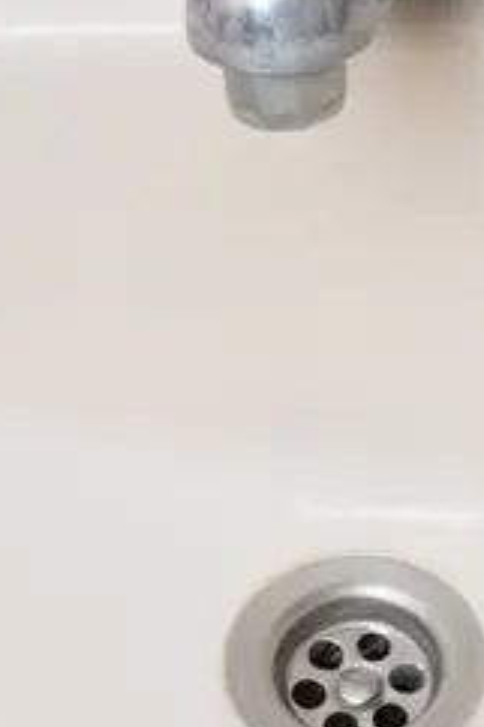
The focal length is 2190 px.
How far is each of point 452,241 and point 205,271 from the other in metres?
0.06

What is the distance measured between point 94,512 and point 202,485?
28 mm

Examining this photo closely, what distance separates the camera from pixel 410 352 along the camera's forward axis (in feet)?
1.73

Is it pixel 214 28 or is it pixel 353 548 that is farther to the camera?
pixel 353 548

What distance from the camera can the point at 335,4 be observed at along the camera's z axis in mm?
396

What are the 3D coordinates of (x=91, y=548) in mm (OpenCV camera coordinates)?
(-37, 46, 547)

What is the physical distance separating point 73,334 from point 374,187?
0.09m

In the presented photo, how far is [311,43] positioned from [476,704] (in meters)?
0.19

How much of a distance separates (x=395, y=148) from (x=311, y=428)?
0.09m

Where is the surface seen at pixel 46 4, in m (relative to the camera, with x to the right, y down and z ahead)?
(-0.04, -0.08, 0.48)

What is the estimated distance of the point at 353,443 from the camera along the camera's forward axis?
1.79 feet

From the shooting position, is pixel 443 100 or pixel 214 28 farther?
pixel 443 100

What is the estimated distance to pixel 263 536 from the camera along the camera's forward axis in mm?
547

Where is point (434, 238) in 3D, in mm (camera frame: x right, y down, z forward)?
(45, -29, 507)

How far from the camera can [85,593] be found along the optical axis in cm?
54

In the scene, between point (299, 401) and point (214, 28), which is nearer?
point (214, 28)

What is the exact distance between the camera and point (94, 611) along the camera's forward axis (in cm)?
54

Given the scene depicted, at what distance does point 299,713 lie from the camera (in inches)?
20.6

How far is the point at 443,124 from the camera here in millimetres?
485

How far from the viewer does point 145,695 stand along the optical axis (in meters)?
0.53

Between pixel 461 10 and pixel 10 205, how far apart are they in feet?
0.38
